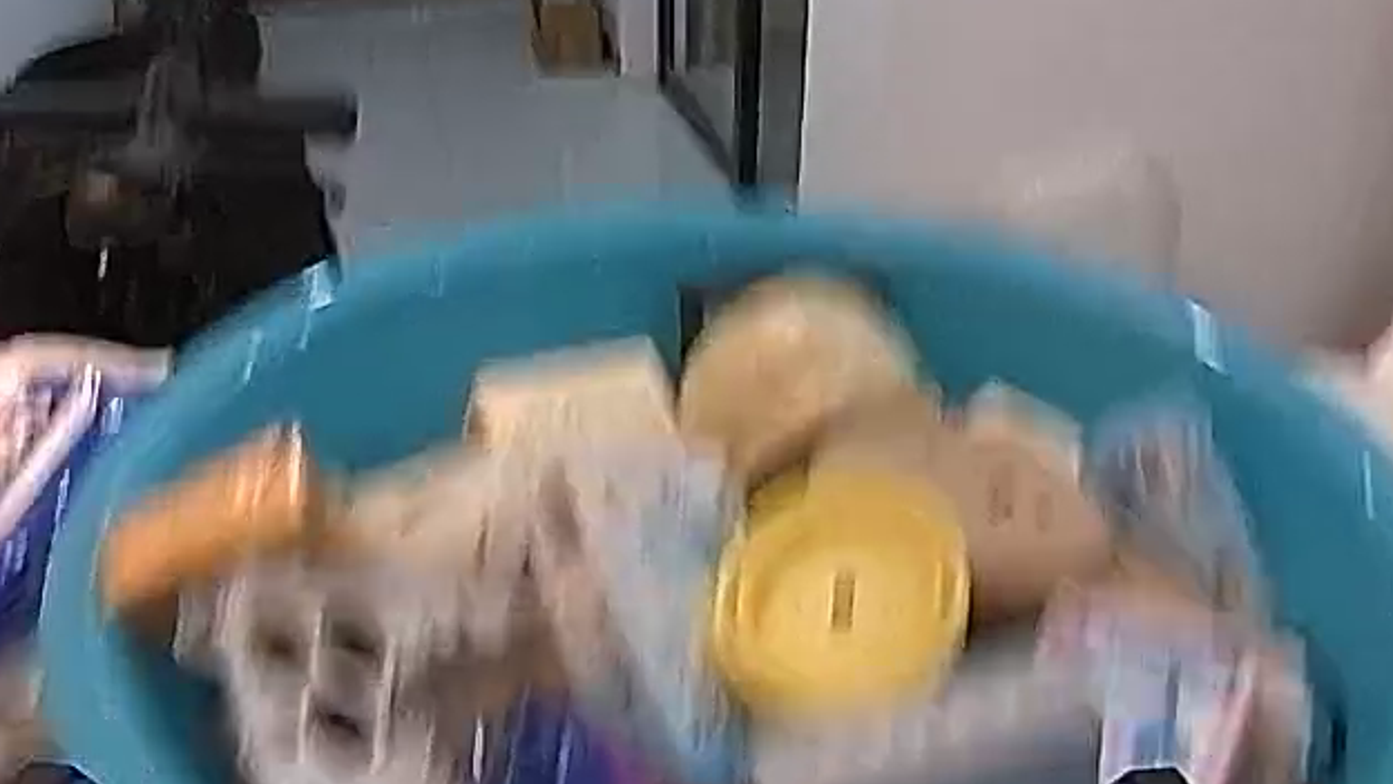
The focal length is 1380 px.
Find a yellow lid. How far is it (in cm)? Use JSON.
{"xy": [847, 575], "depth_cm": 31.2}
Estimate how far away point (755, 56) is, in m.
2.55
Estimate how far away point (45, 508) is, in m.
0.44
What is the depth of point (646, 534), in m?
0.32
